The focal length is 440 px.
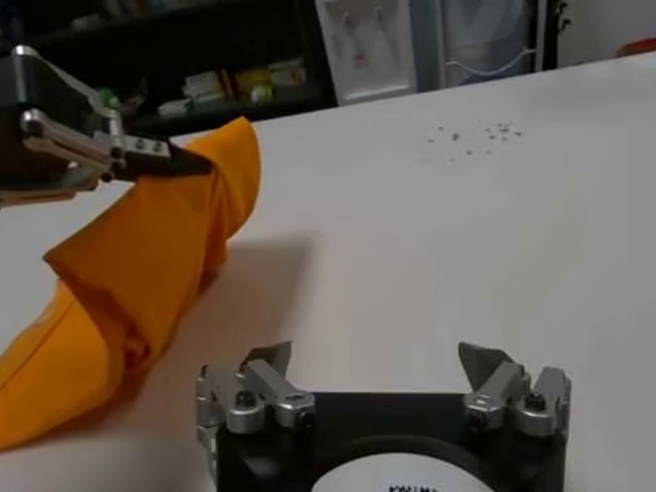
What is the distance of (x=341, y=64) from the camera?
1551 mm

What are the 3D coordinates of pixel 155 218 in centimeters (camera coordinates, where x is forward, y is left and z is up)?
(29.0, 11.1, 1.8)

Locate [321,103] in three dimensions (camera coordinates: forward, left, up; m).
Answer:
(1.729, 0.024, 0.560)

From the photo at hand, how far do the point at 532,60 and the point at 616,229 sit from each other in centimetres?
143.6

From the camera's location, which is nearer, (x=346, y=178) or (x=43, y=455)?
(x=43, y=455)

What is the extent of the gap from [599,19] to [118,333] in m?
2.051

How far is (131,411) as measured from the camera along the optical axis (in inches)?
12.32

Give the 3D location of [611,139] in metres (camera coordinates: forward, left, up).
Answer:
(0.427, -0.290, 0.109)

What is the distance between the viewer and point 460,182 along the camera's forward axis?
17.06 inches

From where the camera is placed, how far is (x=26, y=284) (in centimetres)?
47.8

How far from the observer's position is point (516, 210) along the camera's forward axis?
1.243 feet

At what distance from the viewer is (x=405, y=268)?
35.7 cm

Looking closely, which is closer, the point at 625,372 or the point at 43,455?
the point at 625,372

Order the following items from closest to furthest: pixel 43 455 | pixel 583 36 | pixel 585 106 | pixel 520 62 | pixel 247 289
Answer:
pixel 43 455, pixel 247 289, pixel 585 106, pixel 520 62, pixel 583 36

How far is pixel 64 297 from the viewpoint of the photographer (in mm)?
416

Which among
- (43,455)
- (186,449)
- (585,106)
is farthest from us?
(585,106)

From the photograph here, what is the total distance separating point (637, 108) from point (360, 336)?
16.25 inches

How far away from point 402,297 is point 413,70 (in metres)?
1.395

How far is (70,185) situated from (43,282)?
0.289 m

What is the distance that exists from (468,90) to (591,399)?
47.4 centimetres

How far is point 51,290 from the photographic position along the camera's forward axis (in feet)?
1.502

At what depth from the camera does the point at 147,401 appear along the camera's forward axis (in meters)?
0.316

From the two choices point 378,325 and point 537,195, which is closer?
point 378,325
